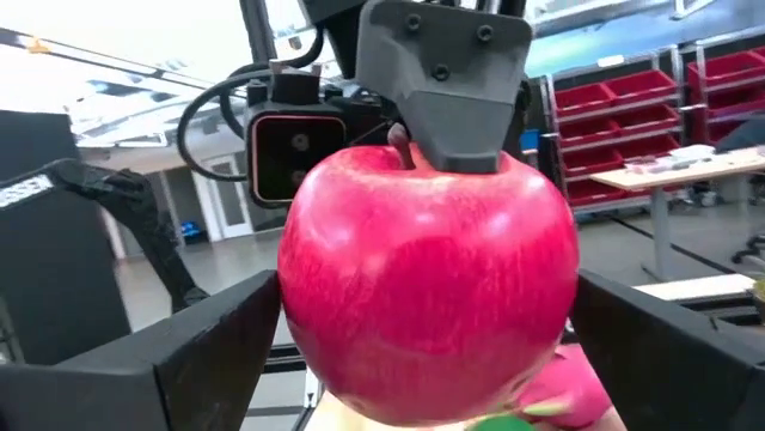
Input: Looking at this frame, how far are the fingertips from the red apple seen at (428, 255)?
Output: 3.5 centimetres
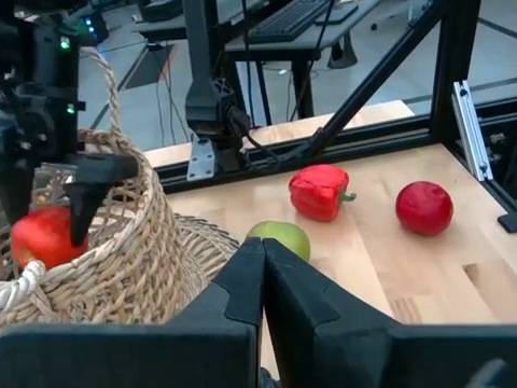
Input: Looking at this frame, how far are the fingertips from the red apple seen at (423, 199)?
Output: 38.8 centimetres
